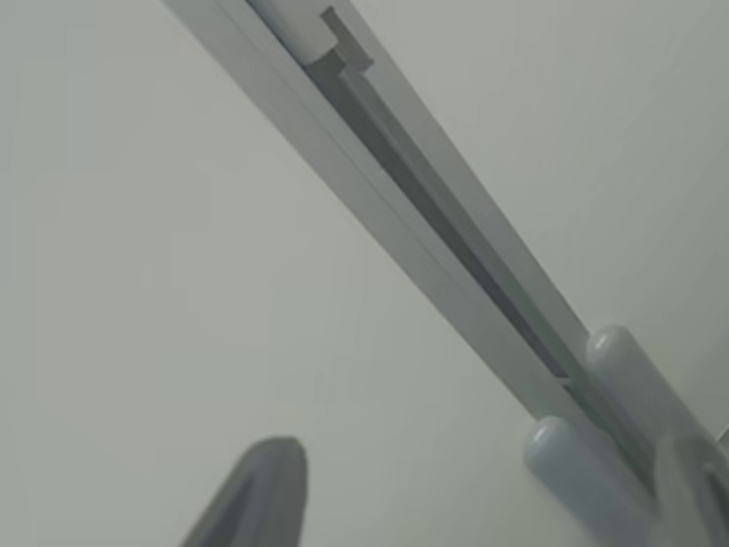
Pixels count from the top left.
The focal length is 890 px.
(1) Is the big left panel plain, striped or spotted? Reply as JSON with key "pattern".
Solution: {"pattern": "plain"}
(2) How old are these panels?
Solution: Can't tell from the photo.
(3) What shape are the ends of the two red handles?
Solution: The two handle-like bars are pale grey, not red, and their ends are rounded.
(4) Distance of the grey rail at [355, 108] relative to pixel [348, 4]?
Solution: 5.0 cm
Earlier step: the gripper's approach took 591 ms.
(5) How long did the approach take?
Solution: The gripper's approach took 591 ms.
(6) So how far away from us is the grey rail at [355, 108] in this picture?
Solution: 46.0 cm
